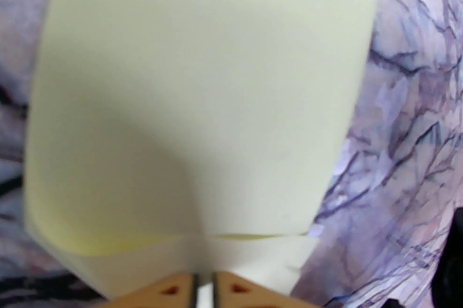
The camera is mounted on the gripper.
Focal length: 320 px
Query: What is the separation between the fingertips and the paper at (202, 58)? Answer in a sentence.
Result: Measured at the fingertips, my distance to the paper at (202, 58) is 2.6 inches.
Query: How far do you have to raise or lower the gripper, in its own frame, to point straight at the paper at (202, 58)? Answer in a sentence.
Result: For the arm to point straight at the paper at (202, 58), its up/down shift in the gripper frame is 2.5 inches up.
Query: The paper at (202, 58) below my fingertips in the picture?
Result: No.
